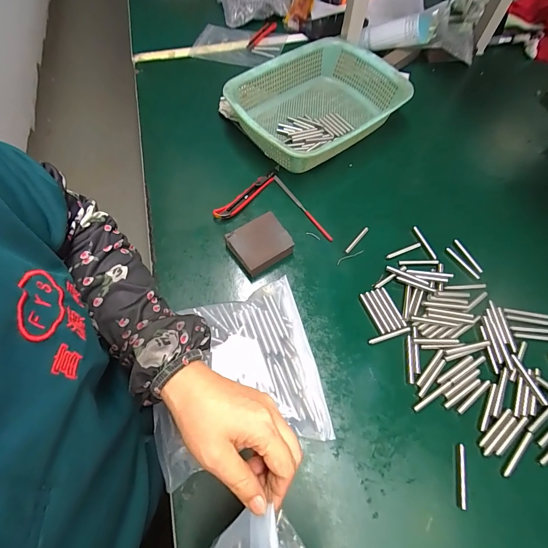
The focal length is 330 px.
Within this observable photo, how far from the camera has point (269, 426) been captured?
0.241 metres

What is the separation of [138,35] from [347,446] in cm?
135.4

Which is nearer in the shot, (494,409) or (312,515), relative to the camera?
(312,515)

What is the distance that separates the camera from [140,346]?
24.6 cm

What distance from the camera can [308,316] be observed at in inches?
17.80

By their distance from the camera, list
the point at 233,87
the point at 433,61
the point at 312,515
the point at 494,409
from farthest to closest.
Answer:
the point at 433,61 > the point at 233,87 > the point at 494,409 > the point at 312,515

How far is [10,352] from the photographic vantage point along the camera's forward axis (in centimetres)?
15.5

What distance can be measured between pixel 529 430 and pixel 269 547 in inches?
13.30

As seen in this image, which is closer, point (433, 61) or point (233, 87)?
point (233, 87)

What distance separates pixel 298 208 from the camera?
1.736 feet

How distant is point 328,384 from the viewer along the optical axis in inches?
16.34

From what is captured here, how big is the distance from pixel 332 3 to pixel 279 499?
1.148m

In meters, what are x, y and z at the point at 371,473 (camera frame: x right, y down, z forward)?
(0.105, 0.214, 0.379)

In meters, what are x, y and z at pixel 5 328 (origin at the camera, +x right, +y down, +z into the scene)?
(-0.131, 0.026, 0.156)

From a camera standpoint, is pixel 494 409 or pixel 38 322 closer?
pixel 38 322

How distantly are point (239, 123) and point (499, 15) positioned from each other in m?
0.644

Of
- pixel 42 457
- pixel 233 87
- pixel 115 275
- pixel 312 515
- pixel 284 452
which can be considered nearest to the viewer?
pixel 42 457

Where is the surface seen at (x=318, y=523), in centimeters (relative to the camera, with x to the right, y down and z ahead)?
(4.3, 24.9, 35.6)

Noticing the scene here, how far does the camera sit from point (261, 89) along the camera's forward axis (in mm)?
600

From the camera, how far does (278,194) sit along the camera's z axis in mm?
545

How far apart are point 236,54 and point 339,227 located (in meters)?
0.520

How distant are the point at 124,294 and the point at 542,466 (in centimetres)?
47.5

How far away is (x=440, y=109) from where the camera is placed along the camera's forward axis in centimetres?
80.4
